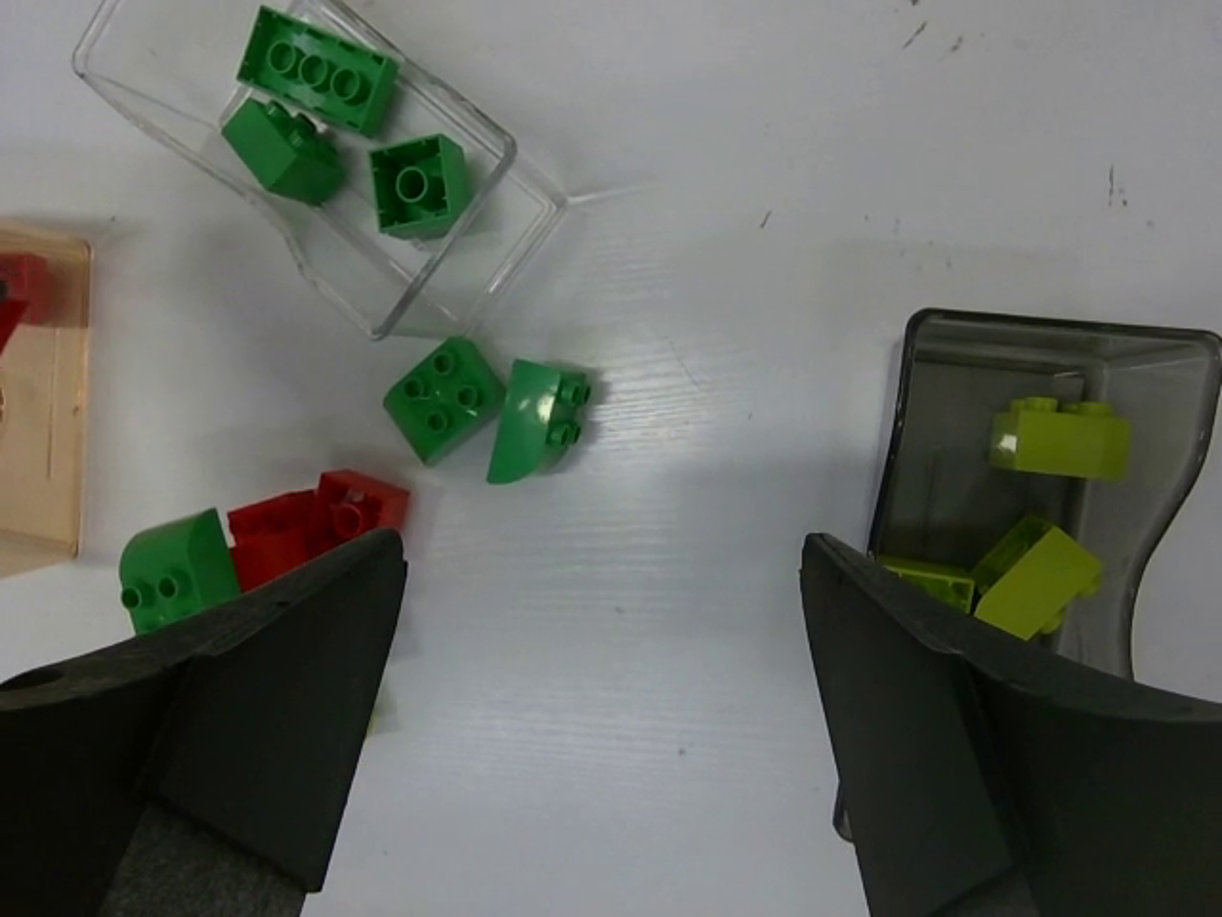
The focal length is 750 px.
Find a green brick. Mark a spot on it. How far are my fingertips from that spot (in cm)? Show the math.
Where the fingertips would meet: pixel (598, 549), depth ≈ 14.9 cm
Green brick: pixel (451, 392), depth ≈ 29.1 cm
Ahead = object depth − fingertip depth = 29.1 − 14.9 = 14.2 cm
Right of the fingertips ≈ -6.3 cm
Down from the fingertips ≈ -4.2 cm
Total distance = √(ahead² + right² + down²) = √(14.2² + (-6.3)² + (-4.2)²) = 16.1 cm
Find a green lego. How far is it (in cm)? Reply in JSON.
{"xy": [302, 65], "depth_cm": 29.7}
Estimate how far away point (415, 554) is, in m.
0.320
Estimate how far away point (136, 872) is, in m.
0.073
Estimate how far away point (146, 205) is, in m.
0.338
